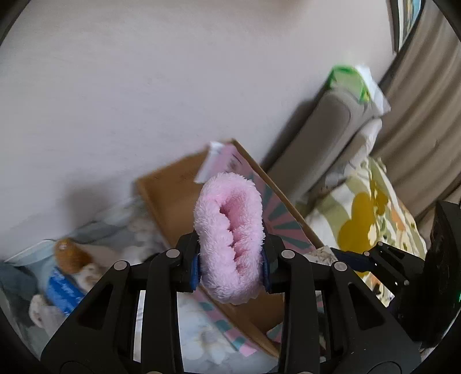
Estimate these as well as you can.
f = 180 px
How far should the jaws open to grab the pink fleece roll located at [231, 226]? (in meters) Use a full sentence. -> In reality, the pink fleece roll located at [231, 226] is 0.035 m wide.
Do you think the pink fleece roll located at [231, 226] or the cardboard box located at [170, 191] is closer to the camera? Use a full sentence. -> Of the pink fleece roll located at [231, 226] and the cardboard box located at [170, 191], nearest the camera position is the pink fleece roll.
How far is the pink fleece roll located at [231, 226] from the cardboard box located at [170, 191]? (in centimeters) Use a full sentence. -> The direct distance between the pink fleece roll located at [231, 226] and the cardboard box located at [170, 191] works out to 21.4 cm.
